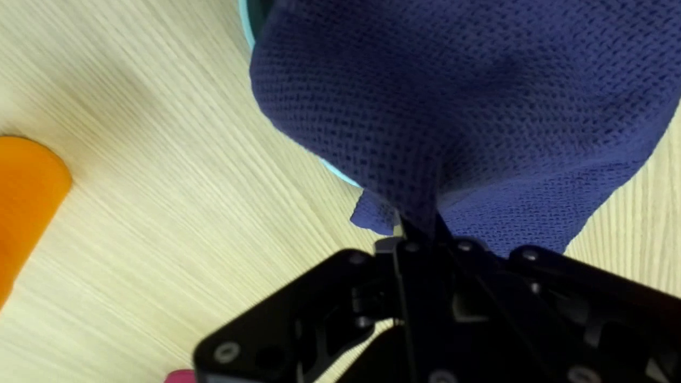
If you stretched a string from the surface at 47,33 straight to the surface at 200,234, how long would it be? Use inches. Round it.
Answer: Looks like 7 in.
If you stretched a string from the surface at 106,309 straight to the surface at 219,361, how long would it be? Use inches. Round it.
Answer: Looks like 15 in.
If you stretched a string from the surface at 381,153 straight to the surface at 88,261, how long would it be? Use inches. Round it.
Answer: Looks like 13 in.
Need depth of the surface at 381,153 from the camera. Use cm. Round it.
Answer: About 14 cm.
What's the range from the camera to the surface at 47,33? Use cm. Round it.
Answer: I'd estimate 23 cm.
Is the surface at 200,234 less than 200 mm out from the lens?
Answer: Nope.
